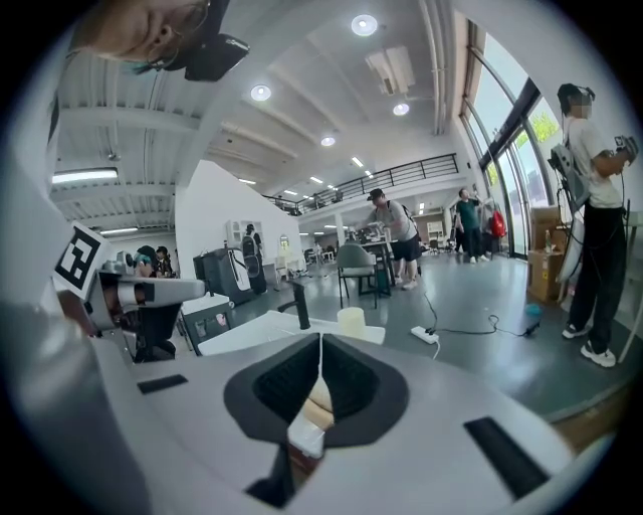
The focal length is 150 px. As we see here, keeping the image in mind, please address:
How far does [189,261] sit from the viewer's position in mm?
2295

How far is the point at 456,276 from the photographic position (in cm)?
216.5

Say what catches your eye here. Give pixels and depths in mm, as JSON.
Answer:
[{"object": "pale cup", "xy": [350, 320], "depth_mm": 426}, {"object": "black faucet", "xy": [300, 303], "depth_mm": 567}]

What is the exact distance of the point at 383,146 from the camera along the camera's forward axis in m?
5.29

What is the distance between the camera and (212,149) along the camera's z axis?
491.4 cm

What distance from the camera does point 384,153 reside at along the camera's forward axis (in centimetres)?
536.8

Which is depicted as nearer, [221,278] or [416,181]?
[221,278]

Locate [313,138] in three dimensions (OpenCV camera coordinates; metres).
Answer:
(-0.449, -5.622, 5.906)

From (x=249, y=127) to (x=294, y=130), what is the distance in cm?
192.0

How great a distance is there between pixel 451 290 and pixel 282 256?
4375 millimetres

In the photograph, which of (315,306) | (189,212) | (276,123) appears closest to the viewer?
(315,306)

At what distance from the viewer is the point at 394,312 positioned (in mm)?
1507

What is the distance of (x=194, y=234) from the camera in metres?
2.60

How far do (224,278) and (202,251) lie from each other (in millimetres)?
647

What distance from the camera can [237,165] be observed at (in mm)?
6431

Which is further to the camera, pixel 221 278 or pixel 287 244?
pixel 287 244

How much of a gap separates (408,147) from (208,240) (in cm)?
749.3

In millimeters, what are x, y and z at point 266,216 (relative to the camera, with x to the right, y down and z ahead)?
(-1851, -1400, 4658)
